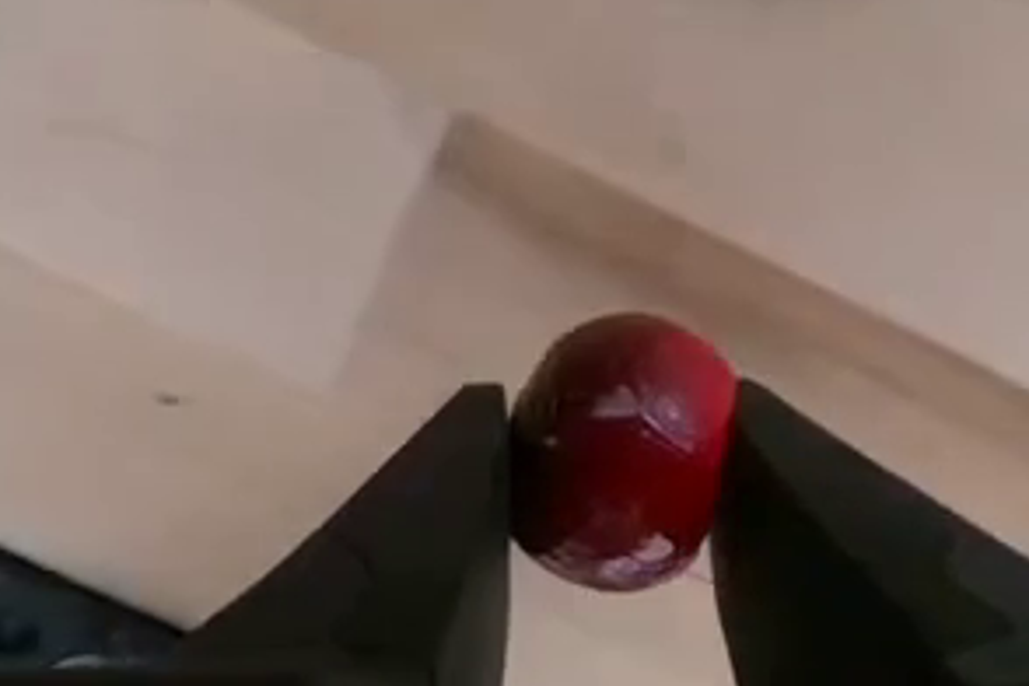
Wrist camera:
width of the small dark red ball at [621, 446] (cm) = 1.7
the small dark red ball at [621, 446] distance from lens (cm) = 8.5
